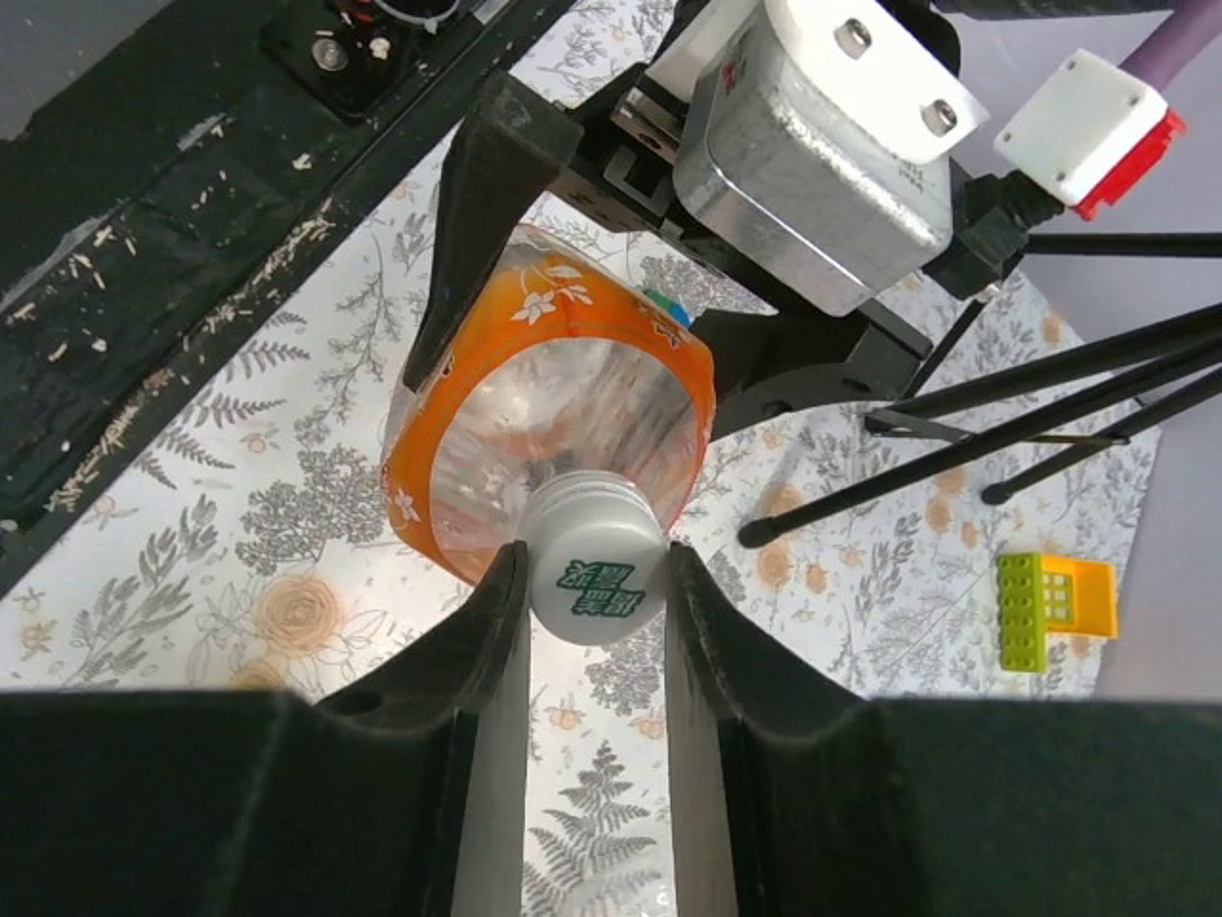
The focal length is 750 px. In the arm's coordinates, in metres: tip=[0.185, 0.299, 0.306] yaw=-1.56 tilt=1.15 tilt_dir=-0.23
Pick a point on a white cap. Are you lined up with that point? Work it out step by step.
White cap: pixel (592, 533)
Where the gripper would land, going straight down: (604, 563)
Offset right in the image ≈ -0.008 m
Offset up in the image ≈ 0.004 m
Image right, in the arm's axes = (cos(yaw), sin(yaw)) = (cos(-1.56), sin(-1.56)) = (0.011, -1.000)
Image up, in the arm's axes = (-sin(yaw), cos(yaw)) = (1.000, 0.011)
Move = offset right × image right + offset up × image up = -0.008 × (0.011, -1.000) + 0.004 × (1.000, 0.011) = (0.004, 0.008) m
Goal = tip + move = (0.185, 0.299) + (0.004, 0.008) = (0.189, 0.307) m
Length of the move = √(0.004² + 0.008²) = 0.009 m
Lined up (within 0.02 m)? 0.009 < 0.02, so yes
